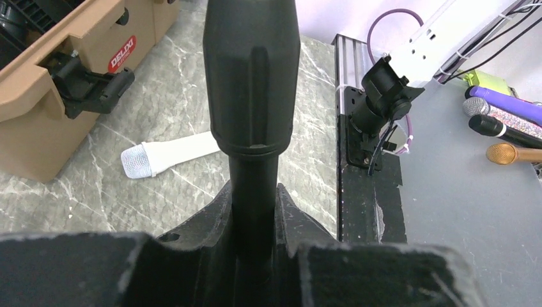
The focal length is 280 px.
The spot at 518,179 — depth in cm?
Answer: 60.7 centimeters.
how far away is the spot at 461,60 from the camera in this shot
(Unit: cm)
Answer: 67.0 centimeters.
Checking: how far is the spot at 353,206 from my camera right now in cm?
Answer: 45.6 centimeters.
distance from camera to the spot at 35,116 in cm?
Answer: 26.7 centimeters.
Is it the case that the spot at 381,75 is closer to the camera than the spot at 488,187?
Answer: Yes.
what depth is the spot at 121,136 at
(Unit: cm)
Answer: 41.2 centimeters.
Roughly how far is the spot at 35,116 from the spot at 121,136 in the actual scene in cm?
Answer: 14.6 centimeters.
Find the distance between the spot at 353,206 and the spot at 518,179. (Unit: cm)
Answer: 44.1 centimeters.
